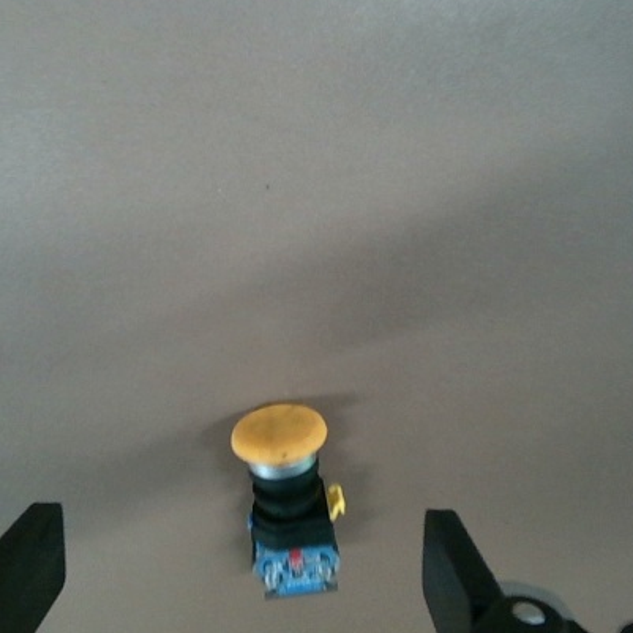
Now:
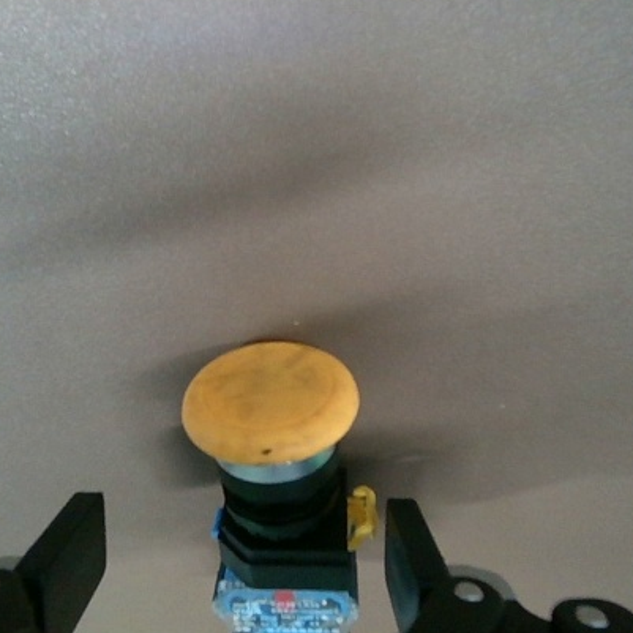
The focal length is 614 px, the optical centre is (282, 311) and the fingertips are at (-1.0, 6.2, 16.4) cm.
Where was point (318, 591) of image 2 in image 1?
[314, 548]
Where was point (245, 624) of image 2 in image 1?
[273, 582]
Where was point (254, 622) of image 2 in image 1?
[279, 580]
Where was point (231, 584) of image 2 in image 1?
[262, 552]
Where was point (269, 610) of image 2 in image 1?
[287, 568]
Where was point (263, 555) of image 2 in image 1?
[282, 528]
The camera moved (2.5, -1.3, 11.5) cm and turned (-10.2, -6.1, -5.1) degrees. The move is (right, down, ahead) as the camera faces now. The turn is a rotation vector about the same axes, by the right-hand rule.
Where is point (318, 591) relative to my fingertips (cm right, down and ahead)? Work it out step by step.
Match in image 1: (314, 548)
Lens distortion: small
Corrected for the turn = (314, 548) rotated by (10.2, 6.1, 5.1) degrees = (361, 436)
Parallax in y = 436 - 591 = -155 px
Pixels from centre = 436 - 311 = 125 px
Depth = (focal length * move down - pixels from centre * move ahead) / parallax = (614 * (-1.3) - 125 * 11.5) / (-155) = (-798.2 - 1437.5) / (-155) = -2235.7 / (-155) = 14.4 cm
Right of the camera = (x - centre x) * depth / focal length = (318 - 282) * 14.4 / 614 = 0.8 cm
Down from the camera = (y - centre y) * depth / focal length = (591 - 311) * 14.4 / 614 = 6.6 cm
Offset = (right, down, depth) - fingertips = (0.8, 6.6, 14.4) - (-1.0, 6.2, 16.4) = (1.8, 0.4, -2.0) cm
Would closing now pinch that exact spot? yes
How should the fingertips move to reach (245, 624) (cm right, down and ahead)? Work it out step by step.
Match in image 1: (273, 582)
Lens distortion: small
Corrected for the turn = (273, 582) rotated by (10.2, 6.1, 5.1) degrees = (319, 461)
Parallax in y = 461 - 624 = -163 px
Pixels from centre = 461 - 311 = 150 px
Depth = (focal length * move down - pixels from centre * move ahead) / parallax = (614 * (-1.3) - 150 * 11.5) / (-163) = (-798.2 - 1725) / (-163) = -2523.2 / (-163) = 15.5 cm
Right of the camera = (x - centre x) * depth / focal length = (245 - 282) * 15.5 / 614 = -0.9 cm
Down from the camera = (y - centre y) * depth / focal length = (624 - 311) * 15.5 / 614 = 7.9 cm
Offset = (right, down, depth) - fingertips = (-0.9, 7.9, 15.5) - (-1.0, 6.2, 16.4) = (0.1, 1.7, -0.9) cm
Would closing now pinch that exact spot? maybe
